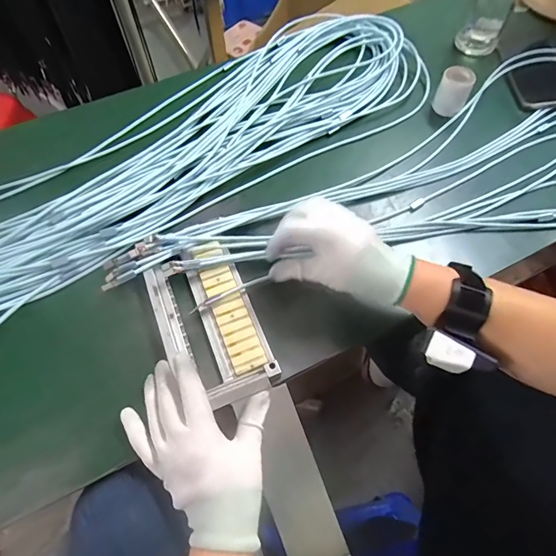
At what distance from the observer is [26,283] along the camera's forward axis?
0.44m

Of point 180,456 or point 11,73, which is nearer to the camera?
point 180,456

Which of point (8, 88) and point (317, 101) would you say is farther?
point (8, 88)

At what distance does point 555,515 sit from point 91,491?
0.46 meters

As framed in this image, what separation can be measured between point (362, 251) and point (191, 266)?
18.9 cm

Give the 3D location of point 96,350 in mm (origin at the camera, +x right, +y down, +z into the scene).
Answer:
(-183, 73, 396)

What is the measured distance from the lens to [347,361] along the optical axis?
99.0 centimetres

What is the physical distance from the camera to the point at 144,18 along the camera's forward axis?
1.93 m

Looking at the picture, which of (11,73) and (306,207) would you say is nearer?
(306,207)

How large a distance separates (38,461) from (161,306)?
0.573 feet

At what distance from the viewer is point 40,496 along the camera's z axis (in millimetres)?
346

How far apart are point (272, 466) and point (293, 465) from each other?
20 mm

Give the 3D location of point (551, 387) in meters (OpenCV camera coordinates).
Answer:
(0.250, 0.100, 0.359)

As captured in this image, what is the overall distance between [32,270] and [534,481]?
586mm

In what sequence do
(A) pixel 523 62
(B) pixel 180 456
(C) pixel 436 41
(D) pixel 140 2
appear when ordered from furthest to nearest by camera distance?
(D) pixel 140 2
(C) pixel 436 41
(A) pixel 523 62
(B) pixel 180 456

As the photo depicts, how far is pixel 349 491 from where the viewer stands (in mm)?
976

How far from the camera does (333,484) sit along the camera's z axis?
3.177 ft

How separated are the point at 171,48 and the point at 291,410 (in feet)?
6.85

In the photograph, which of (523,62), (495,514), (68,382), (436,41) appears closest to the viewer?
(68,382)

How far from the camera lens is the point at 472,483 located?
0.44 metres

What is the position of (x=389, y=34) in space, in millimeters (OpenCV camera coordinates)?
(174, -381, 614)

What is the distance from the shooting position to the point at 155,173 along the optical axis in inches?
20.18

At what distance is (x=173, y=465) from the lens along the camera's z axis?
1.092 feet
